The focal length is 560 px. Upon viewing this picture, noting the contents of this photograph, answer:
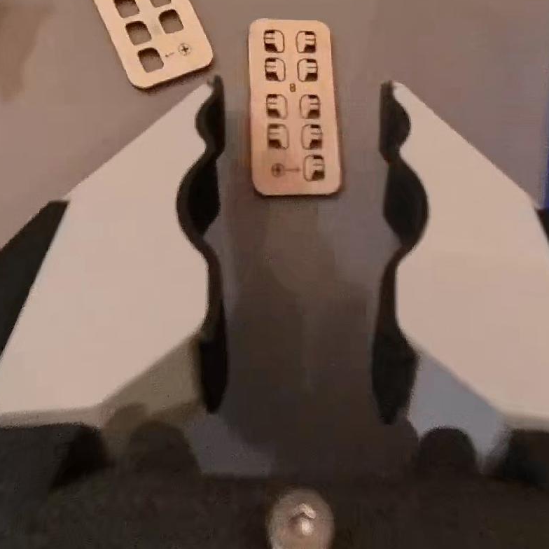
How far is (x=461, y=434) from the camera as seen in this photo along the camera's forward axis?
0.065 metres

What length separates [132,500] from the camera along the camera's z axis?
5.9 centimetres

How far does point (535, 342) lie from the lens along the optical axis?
0.240ft

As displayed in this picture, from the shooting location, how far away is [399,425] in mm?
157

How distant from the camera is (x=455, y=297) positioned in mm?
78

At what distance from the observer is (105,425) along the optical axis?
0.069 metres

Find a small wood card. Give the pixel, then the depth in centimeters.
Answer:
[293,108], 15.8 centimeters

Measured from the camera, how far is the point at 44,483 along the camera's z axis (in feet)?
0.212
